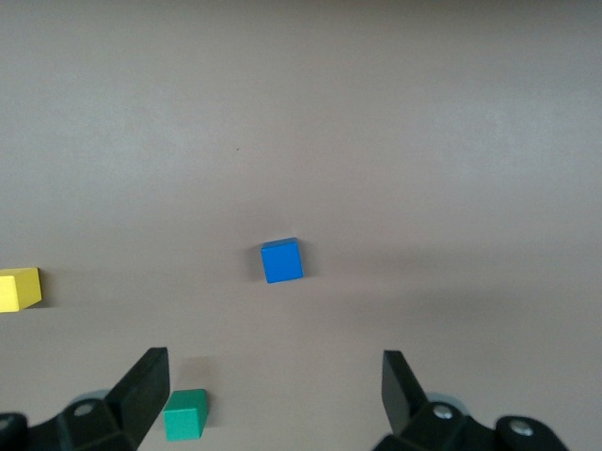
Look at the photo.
To get to the blue block seen at 280,256 in this view, which way must the cube seen at 184,412 slide, left or right?
right
Image-space vertical direction needed to move the cube seen at 184,412 onto the blue block seen at 280,256: up or down?
up
